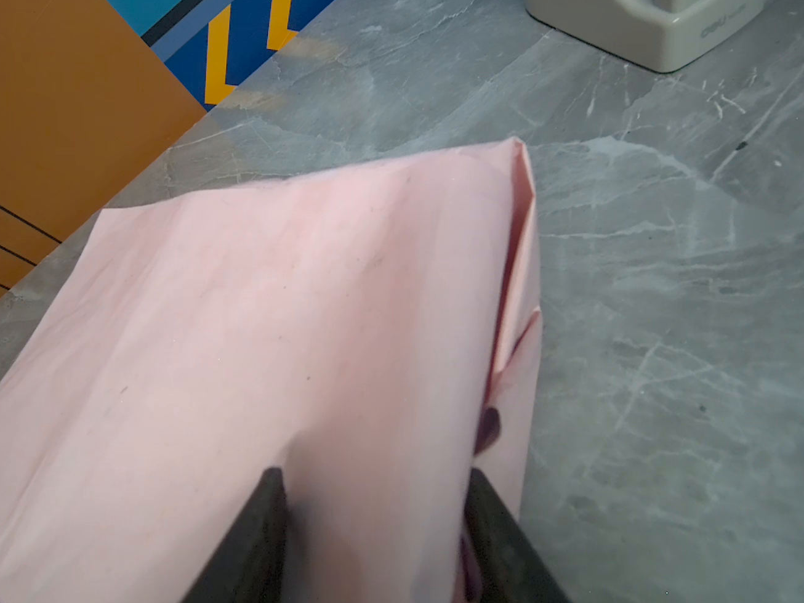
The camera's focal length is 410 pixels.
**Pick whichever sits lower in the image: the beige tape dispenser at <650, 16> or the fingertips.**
The fingertips

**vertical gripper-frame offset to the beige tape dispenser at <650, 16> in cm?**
up: 9.4

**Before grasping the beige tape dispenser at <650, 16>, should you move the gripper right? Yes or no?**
Yes

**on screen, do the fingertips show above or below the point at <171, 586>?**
Above

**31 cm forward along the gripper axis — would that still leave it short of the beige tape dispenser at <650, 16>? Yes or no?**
No

